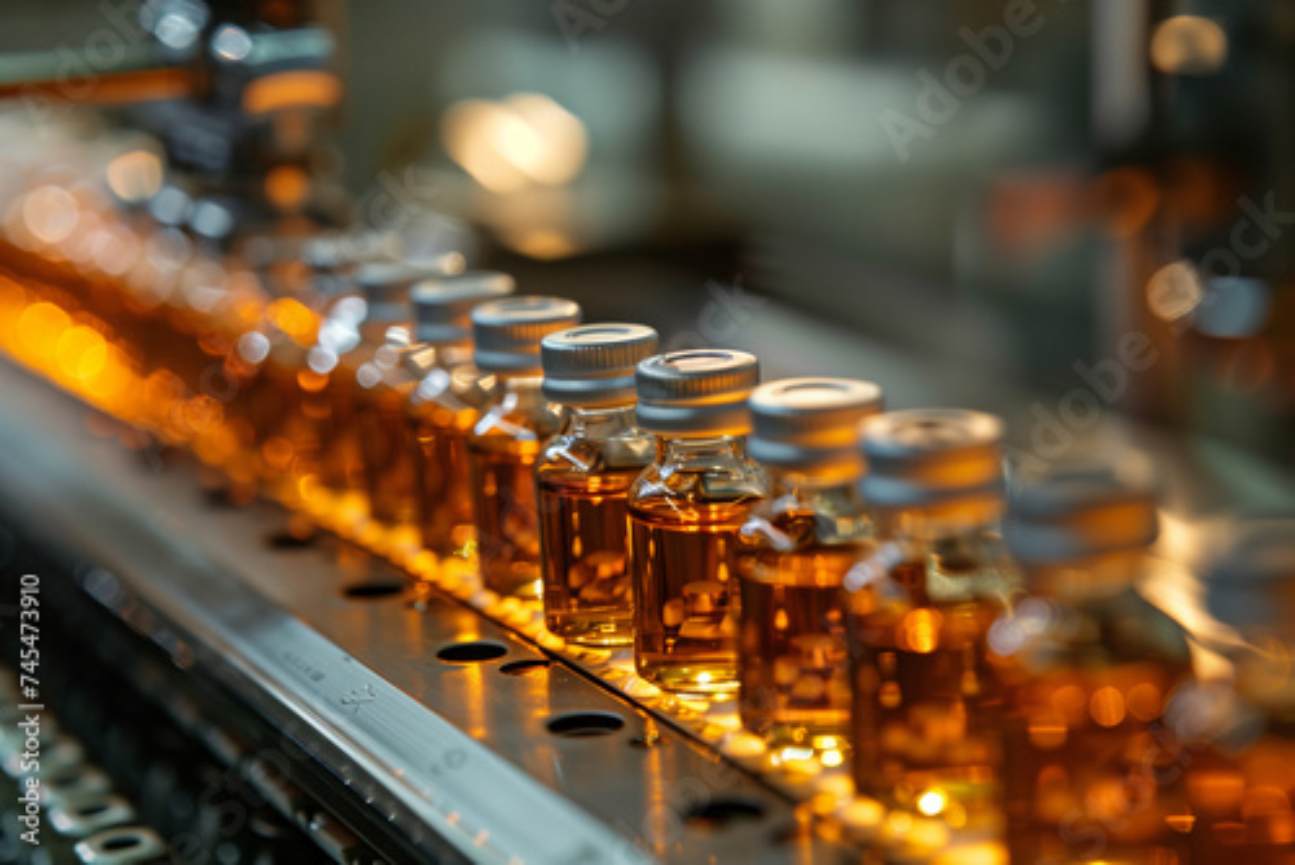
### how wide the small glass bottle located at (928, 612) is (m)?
0.021 meters

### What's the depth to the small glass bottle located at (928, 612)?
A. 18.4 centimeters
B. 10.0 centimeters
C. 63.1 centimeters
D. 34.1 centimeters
D

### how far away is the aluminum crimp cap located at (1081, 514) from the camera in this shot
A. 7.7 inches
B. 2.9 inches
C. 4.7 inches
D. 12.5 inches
D

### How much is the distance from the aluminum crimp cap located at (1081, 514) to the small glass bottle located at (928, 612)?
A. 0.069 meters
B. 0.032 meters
B

